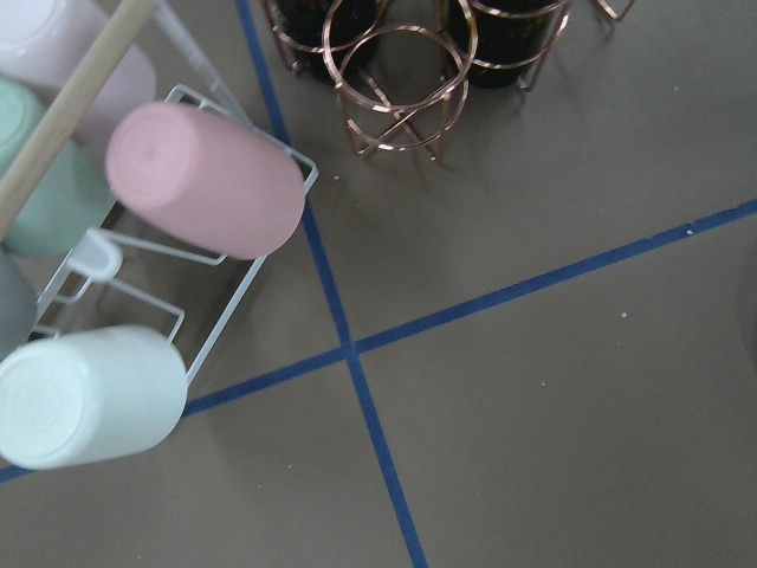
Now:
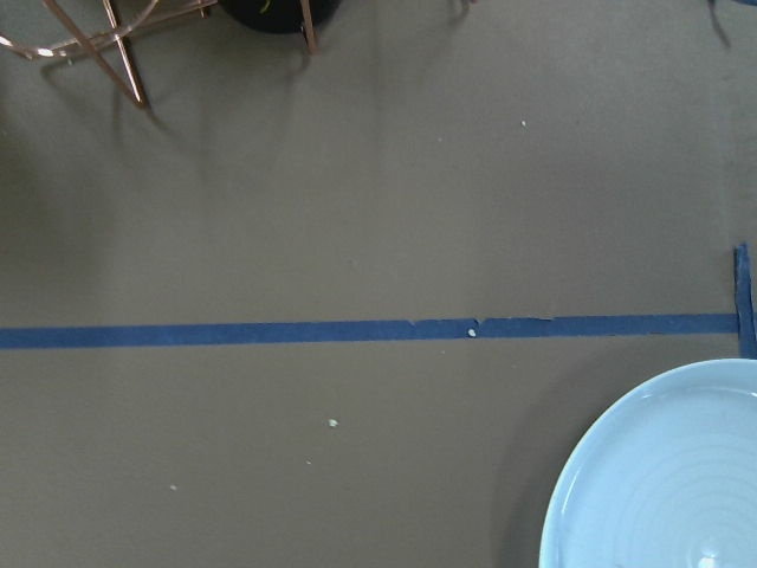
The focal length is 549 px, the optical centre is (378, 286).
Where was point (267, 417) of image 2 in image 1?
[582, 324]
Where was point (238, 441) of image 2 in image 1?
[570, 344]
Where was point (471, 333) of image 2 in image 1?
[689, 232]
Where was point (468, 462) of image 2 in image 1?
[716, 312]
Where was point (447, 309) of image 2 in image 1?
[669, 223]
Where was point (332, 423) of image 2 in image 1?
[624, 315]
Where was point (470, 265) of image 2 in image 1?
[673, 191]
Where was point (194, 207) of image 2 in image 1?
[488, 212]
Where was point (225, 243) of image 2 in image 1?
[516, 227]
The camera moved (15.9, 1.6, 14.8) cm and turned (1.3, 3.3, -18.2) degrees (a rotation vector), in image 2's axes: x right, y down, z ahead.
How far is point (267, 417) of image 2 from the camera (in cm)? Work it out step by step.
Same point in image 1: (582, 324)
Lens distortion: small
With the camera's turn undone = (582, 324) rotated by (-1.3, -3.3, 18.2) degrees = (524, 392)
Parallax in x = 524 - 267 = 257 px
Pixels from centre = 524 - 378 = 146 px
Depth = (focal length × move right - pixels from centre × move ahead) / parallax = (549 × 15.9 - 146 × 14.8) / 257 = (8729.1 - 2160.8) / 257 = 6568.3 / 257 = 25.6 cm
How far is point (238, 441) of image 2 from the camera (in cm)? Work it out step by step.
Same point in image 1: (570, 344)
Lens distortion: small
With the camera's turn undone = (570, 344) rotated by (-1.3, -3.3, 18.2) degrees = (507, 407)
Parallax in x = 507 - 238 = 269 px
Pixels from centre = 507 - 378 = 129 px
Depth = (focal length × move right - pixels from centre × move ahead) / parallax = (549 × 15.9 - 129 × 14.8) / 269 = (8729.1 - 1909.2) / 269 = 6819.9 / 269 = 25.4 cm
